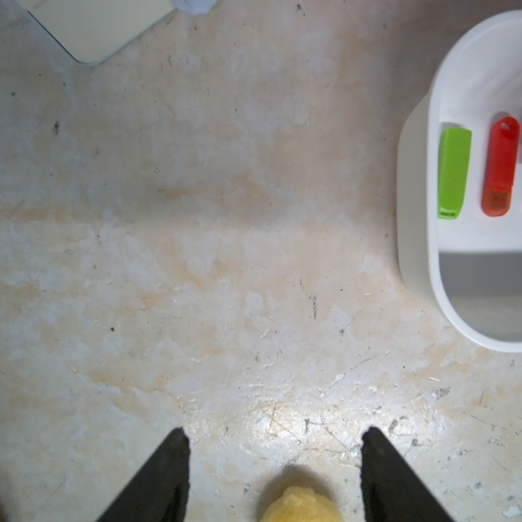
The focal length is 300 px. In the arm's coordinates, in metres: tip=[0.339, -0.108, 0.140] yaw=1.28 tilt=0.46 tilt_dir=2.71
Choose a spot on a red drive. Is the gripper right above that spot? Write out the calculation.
Red drive: pixel (506, 130)
Spot straight below the gripper: (275, 340)
Offset right in the picture ≈ 0.165 m
Offset up in the picture ≈ 0.141 m
Picture right, in the arm's axes = (cos(yaw), sin(yaw)) = (cos(1.28), sin(1.28)) = (0.287, 0.958)
Picture up, in the arm's axes = (-sin(yaw), cos(yaw)) = (-0.958, 0.287)
Move = offset right * picture right + offset up * picture up = 0.165 * (0.287, 0.958) + 0.141 * (-0.958, 0.287) = (-0.088, 0.199) m
New position = tip + move = (0.339, -0.108) + (-0.088, 0.199) = (0.251, 0.091) m
Length of the move = sqrt((-0.088)^2 + 0.199^2) = 0.218 m
Lined up (within 0.02 m)? 0.218 >= 0.02, so no
